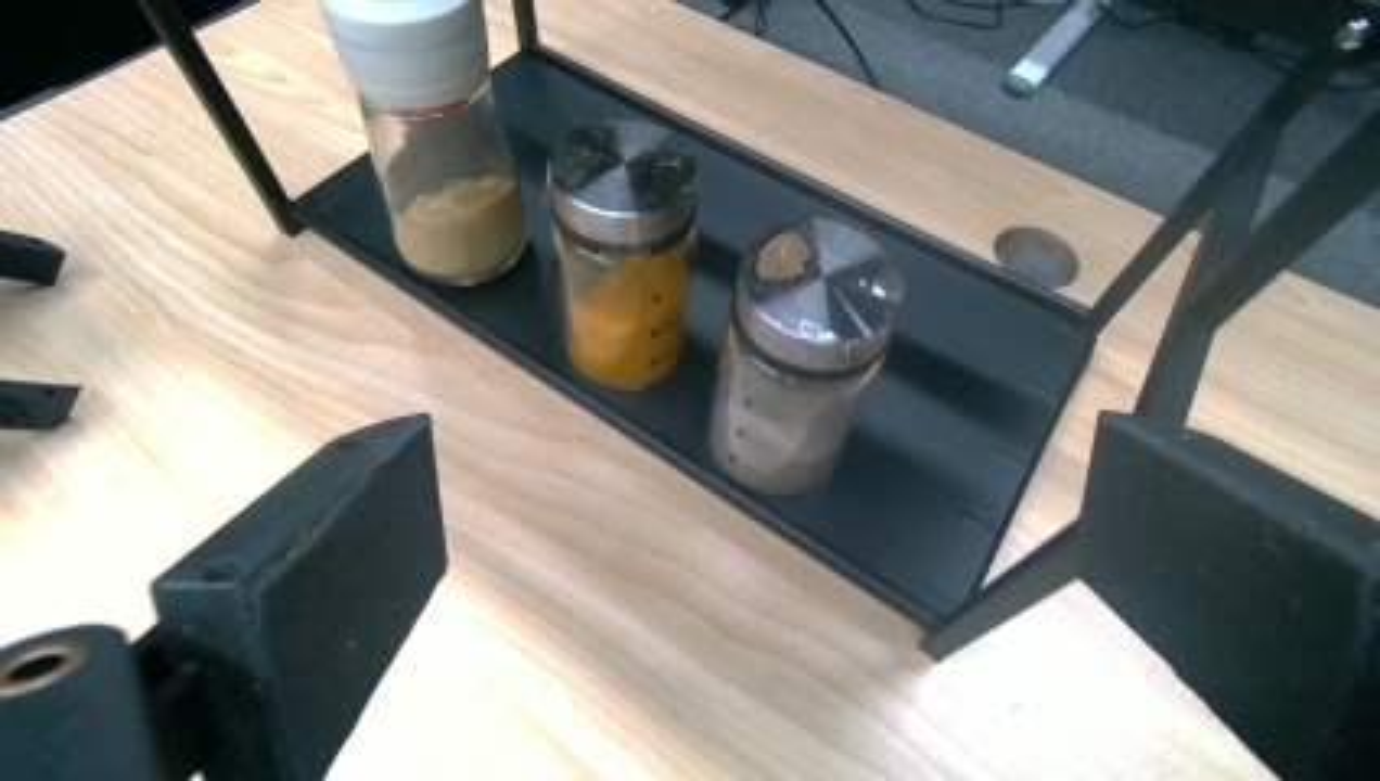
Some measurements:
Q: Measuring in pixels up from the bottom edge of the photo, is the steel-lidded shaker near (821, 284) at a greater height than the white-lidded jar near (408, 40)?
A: No.
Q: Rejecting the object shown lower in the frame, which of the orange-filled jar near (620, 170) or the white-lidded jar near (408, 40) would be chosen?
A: The white-lidded jar.
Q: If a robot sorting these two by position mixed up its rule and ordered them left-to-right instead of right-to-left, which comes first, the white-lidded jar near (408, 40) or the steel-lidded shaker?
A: The white-lidded jar.
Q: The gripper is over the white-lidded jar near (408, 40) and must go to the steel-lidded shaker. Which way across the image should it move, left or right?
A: Right.
